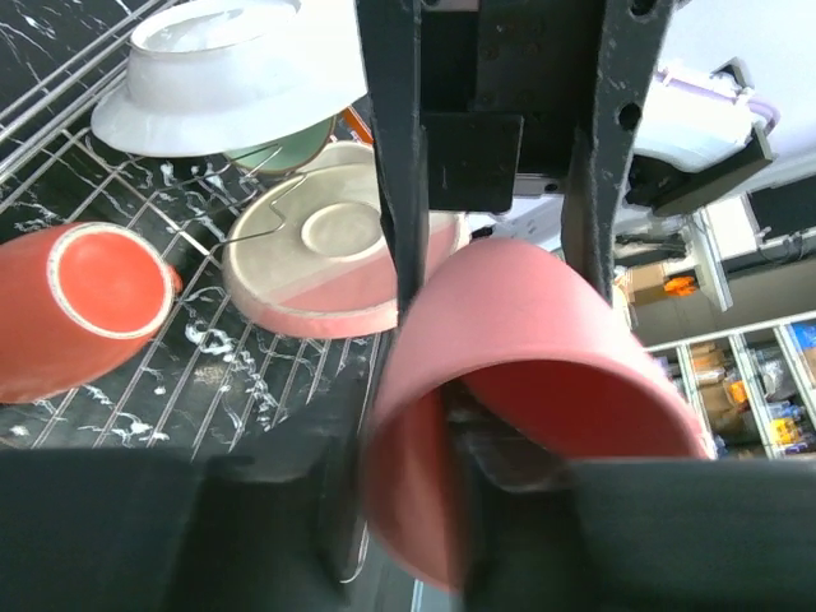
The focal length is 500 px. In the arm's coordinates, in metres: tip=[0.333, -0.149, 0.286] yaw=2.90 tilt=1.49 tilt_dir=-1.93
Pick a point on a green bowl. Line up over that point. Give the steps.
Green bowl: at (282, 156)
Going straight down, the gripper lands at: (403, 375)
Gap right in the image: about 0.069 m, after correcting for the viewing angle (in raw pixels, the point is left of the landing spot)
Gap up in the image: about 0.298 m
Image right, in the arm's axes = (cos(yaw), sin(yaw)) = (cos(2.90), sin(2.90)) = (-0.971, 0.239)
Image up, in the arm's axes = (-sin(yaw), cos(yaw)) = (-0.239, -0.971)
Move = gap right * image right + gap up * image up = 0.069 * (-0.971, 0.239) + 0.298 * (-0.239, -0.971) = (-0.138, -0.273) m
New position = tip + move = (0.333, -0.149) + (-0.138, -0.273) = (0.195, -0.422) m
Distance to move = sqrt((-0.138)^2 + (-0.273)^2) = 0.306 m
Lined up before moving (within 0.02 m)? 0.306 >= 0.02, so no
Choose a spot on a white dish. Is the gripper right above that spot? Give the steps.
White dish: at (227, 75)
Going straight down, the gripper lands at: (403, 375)
Gap right in the image: about -0.035 m
Gap up in the image: about 0.212 m
Image right, in the arm's axes = (cos(yaw), sin(yaw)) = (cos(2.90), sin(2.90)) = (-0.971, 0.239)
Image up, in the arm's axes = (-sin(yaw), cos(yaw)) = (-0.239, -0.971)
Move = gap right * image right + gap up * image up = -0.035 * (-0.971, 0.239) + 0.212 * (-0.239, -0.971) = (-0.017, -0.214) m
New position = tip + move = (0.333, -0.149) + (-0.017, -0.214) = (0.316, -0.363) m
Distance to move = sqrt((-0.017)^2 + (-0.214)^2) = 0.215 m
Lined up (within 0.02 m)? 0.215 >= 0.02, so no
